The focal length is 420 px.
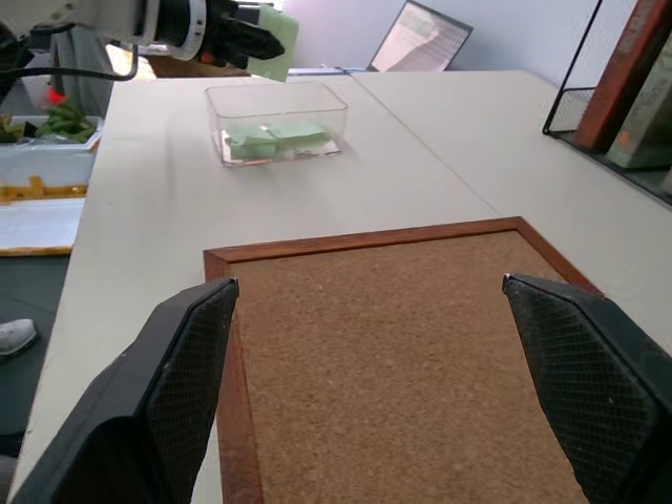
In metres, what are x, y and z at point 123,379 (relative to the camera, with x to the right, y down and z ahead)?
(-0.031, 0.019, 0.061)

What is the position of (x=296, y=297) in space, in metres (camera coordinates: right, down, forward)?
(-0.023, 0.031, 0.288)

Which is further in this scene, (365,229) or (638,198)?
(638,198)

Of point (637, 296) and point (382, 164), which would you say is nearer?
point (637, 296)

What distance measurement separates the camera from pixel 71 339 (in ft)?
0.855

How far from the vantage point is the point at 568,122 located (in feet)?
1.931

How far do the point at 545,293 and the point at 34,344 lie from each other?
3.788 feet

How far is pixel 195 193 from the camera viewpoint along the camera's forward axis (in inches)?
15.95

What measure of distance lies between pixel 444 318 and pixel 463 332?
15 millimetres

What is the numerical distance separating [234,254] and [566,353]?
0.272 meters

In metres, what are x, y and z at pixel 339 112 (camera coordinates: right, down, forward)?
(0.011, -0.163, 0.475)

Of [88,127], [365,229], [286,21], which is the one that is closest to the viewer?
[365,229]

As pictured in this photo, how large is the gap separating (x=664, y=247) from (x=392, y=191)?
10.35 inches

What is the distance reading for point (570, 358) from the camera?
75 mm

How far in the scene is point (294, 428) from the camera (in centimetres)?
21.3

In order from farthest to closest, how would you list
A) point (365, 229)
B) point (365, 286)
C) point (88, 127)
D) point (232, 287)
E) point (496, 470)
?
point (88, 127), point (365, 229), point (365, 286), point (496, 470), point (232, 287)

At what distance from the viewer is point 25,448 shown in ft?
0.685

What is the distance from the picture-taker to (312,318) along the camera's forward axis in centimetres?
27.3

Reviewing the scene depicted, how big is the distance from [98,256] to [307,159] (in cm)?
24.3

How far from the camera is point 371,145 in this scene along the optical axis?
512mm

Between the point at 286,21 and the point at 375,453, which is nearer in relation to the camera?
the point at 375,453

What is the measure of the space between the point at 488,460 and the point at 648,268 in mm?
264

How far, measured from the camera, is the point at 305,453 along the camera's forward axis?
204mm
